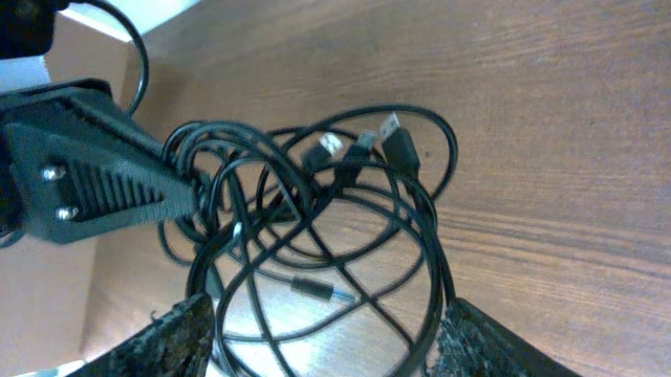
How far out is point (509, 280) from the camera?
283 millimetres

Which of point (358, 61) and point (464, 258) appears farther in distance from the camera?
point (358, 61)

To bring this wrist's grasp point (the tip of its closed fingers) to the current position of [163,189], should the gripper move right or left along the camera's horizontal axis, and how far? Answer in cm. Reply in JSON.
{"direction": "left", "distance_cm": 7.6}

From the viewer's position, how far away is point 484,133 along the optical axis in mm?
311

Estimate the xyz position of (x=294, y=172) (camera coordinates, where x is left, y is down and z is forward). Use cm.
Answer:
(1.6, -0.6, 14.0)

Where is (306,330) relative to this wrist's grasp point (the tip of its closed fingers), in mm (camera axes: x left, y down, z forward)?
(30, 134, 307)

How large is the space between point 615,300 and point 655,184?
86 millimetres

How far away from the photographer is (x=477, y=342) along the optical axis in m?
0.074

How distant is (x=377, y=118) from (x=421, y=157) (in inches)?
2.86

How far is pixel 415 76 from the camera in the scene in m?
0.363

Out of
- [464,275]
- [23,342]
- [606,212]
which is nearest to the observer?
[606,212]

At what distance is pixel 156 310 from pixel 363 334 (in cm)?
45.4

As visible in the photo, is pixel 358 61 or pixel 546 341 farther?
pixel 358 61

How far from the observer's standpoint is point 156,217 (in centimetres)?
16.0

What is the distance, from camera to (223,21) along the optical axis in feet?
2.040

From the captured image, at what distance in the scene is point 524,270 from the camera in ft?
0.909

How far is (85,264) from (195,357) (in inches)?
37.84

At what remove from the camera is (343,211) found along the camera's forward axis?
39.7 cm

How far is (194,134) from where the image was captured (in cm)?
14.6

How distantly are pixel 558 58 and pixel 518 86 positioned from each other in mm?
35

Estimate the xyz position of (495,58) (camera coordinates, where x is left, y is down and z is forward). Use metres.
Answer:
(-0.152, -0.121, 0.315)

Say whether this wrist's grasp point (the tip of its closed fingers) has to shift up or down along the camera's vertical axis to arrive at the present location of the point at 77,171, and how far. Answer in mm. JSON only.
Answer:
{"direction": "up", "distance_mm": 42}

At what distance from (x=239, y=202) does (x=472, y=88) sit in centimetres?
26.7

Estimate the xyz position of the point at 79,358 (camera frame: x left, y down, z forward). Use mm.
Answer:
(620, 419, 825)

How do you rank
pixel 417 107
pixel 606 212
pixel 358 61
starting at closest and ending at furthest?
pixel 606 212 < pixel 417 107 < pixel 358 61

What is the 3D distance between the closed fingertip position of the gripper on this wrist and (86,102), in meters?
0.154
